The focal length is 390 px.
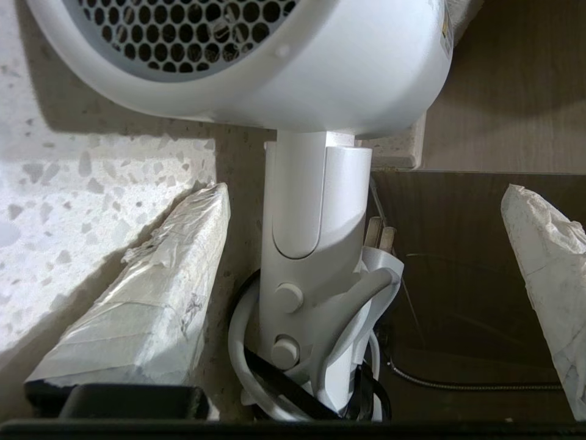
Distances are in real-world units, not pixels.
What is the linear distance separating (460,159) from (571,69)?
0.106m

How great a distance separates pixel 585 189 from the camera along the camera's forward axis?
0.838 ft

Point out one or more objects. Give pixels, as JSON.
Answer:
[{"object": "white hair dryer", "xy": [313, 208]}, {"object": "speckled countertop", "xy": [32, 201]}]

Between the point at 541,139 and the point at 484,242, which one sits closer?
the point at 541,139

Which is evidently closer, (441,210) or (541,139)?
(541,139)

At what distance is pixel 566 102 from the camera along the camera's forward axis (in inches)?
10.31

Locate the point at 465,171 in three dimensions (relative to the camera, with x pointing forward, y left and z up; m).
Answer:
(0.274, -0.124, 0.035)

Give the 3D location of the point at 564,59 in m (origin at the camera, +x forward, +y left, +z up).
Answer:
(0.274, -0.202, 0.120)

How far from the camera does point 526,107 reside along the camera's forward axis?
272 millimetres

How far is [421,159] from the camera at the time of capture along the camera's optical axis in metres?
0.285

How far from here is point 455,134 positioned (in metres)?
0.283

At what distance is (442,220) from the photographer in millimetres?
346

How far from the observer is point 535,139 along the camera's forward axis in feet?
0.859

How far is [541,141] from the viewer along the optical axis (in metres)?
0.260

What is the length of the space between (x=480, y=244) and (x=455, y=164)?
0.418 ft

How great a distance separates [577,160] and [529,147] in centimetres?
3.1

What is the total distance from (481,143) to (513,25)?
0.110 meters
